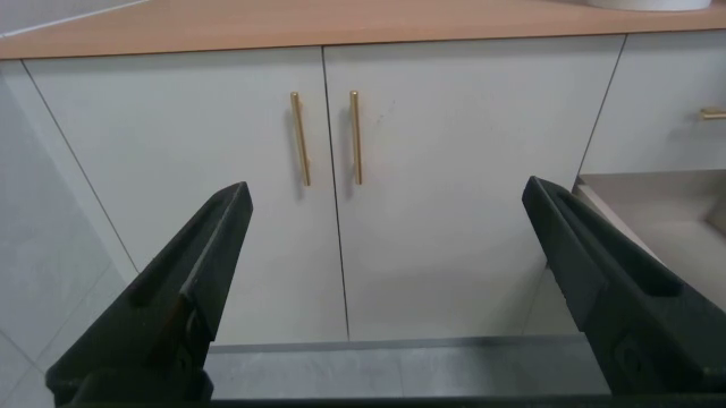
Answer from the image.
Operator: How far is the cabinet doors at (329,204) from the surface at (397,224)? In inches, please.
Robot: 5 inches
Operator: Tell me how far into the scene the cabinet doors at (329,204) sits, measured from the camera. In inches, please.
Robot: 25 inches
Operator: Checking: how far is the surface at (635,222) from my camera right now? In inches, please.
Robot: 28 inches
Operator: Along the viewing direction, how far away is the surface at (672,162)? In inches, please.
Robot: 23 inches
